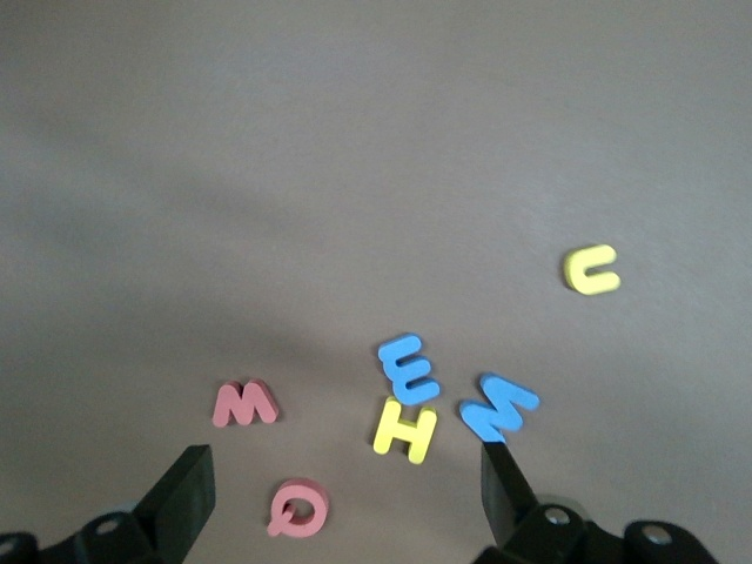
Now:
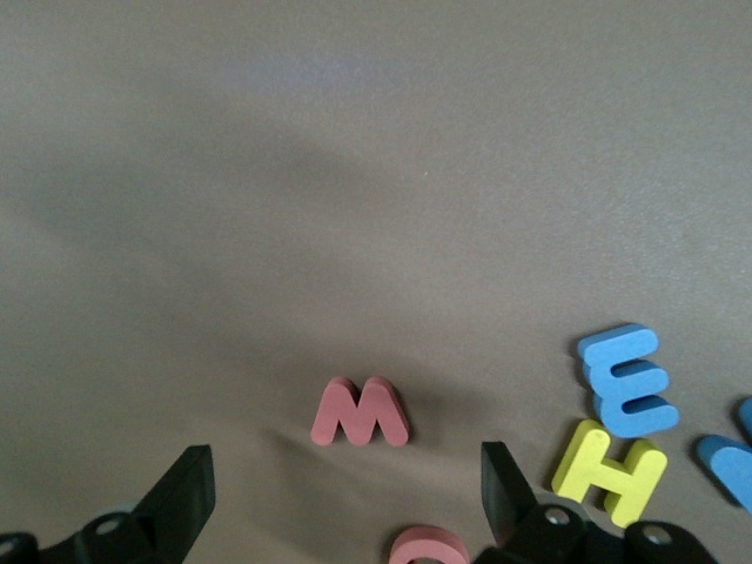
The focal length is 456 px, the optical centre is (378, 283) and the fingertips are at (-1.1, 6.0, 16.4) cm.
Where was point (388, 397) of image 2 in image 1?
[261, 391]
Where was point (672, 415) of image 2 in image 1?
[436, 388]
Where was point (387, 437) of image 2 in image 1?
[262, 418]
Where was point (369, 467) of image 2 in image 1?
[254, 440]
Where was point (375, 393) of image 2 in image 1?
[253, 389]
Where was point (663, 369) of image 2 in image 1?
[427, 360]
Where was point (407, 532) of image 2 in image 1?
[284, 484]
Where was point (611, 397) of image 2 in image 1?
[398, 380]
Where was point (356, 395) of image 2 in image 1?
[241, 391]
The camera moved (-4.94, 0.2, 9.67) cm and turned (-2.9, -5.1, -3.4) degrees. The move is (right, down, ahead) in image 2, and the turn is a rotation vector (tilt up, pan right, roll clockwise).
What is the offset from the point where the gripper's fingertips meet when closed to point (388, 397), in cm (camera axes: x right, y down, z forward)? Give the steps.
Same point in image 1: (261, 391)
Lens distortion: small
With the camera's turn undone = (261, 391) rotated by (2.9, 5.1, 3.4) degrees = (299, 359)
Disparity in x = 299 - 388 = -89 px
Pixels from centre = 299 - 378 = -79 px
Depth = (focal length × move right - pixels from centre × move ahead) / disparity = (456 × (-4.94) - (-79) × 9.67) / (-89) = (-2252.64 - (-763.93)) / (-89) = -1488.71 / (-89) = 16.7 cm
Right of the camera = (x - centre x) × depth / focal length = (388 - 378) × 16.7 / 456 = 0.4 cm
Down from the camera = (y - centre y) × depth / focal length = (397 - 283) × 16.7 / 456 = 4.2 cm
Offset = (right, down, depth) - fingertips = (0.4, 4.2, 16.7) - (-1.1, 6.0, 16.4) = (1.5, -1.8, 0.3) cm
Is that point where the fingertips would close? maybe
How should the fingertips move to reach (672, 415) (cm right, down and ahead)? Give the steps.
Same point in image 1: (436, 388)
Lens distortion: small
With the camera's turn undone = (436, 388) rotated by (2.9, 5.1, 3.4) degrees = (471, 370)
Disparity in x = 471 - 672 = -201 px
Pixels from centre = 471 - 378 = 93 px
Depth = (focal length × move right - pixels from centre × move ahead) / disparity = (456 × (-4.94) - 93 × 9.67) / (-201) = (-2252.64 - 899.31) / (-201) = -3151.95 / (-201) = 15.7 cm
Right of the camera ≈ 10.3 cm
Down from the camera ≈ 4.6 cm
Offset = (right, down, depth) - fingertips = (10.3, 4.6, 15.7) - (-1.1, 6.0, 16.4) = (11.4, -1.4, -0.7) cm
Is that point where the fingertips would close? no
